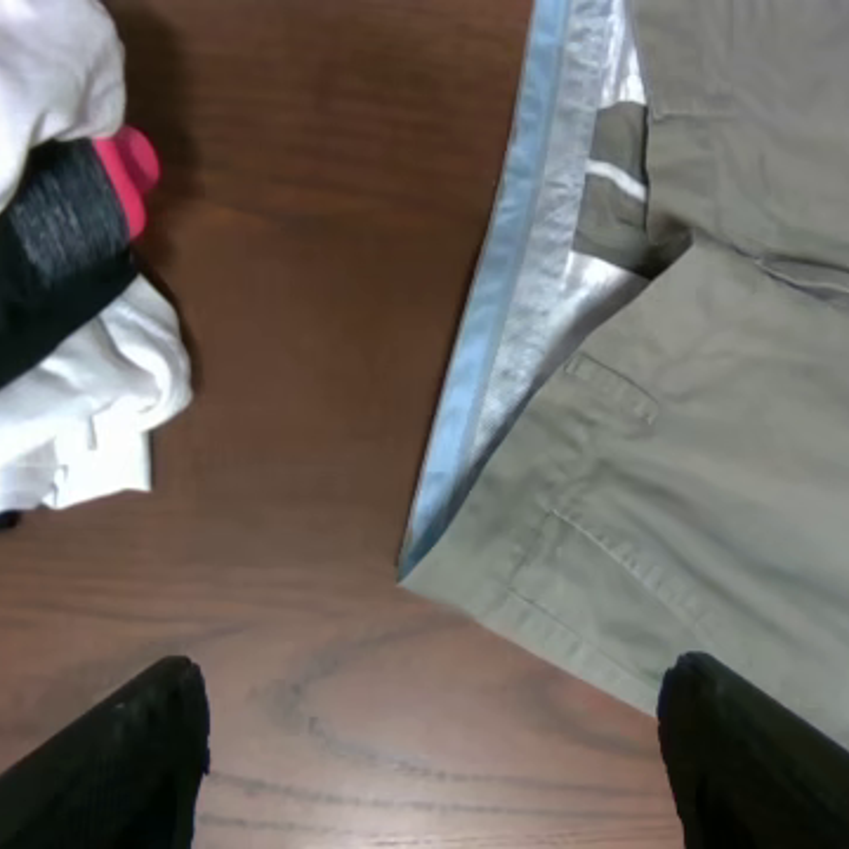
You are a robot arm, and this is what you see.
How far across, left or right, is the cloth at <45, 446> from the jaws? A rough figure will do.
15 cm to the left
Tell me how much farther the gripper must advance to line up with the cloth at <45, 446>. A rough figure will do.
20 cm
